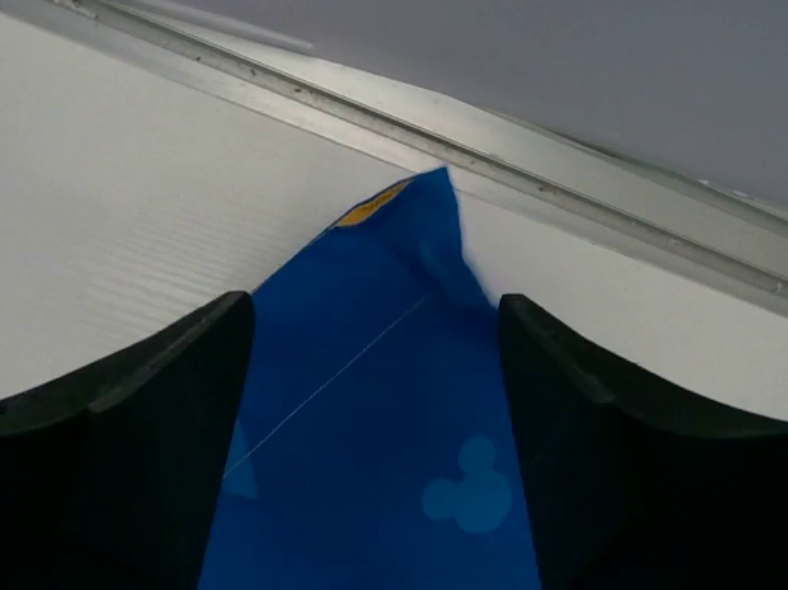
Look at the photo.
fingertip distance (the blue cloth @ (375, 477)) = 10.1 cm
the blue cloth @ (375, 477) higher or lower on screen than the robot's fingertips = lower
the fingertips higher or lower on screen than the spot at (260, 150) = lower
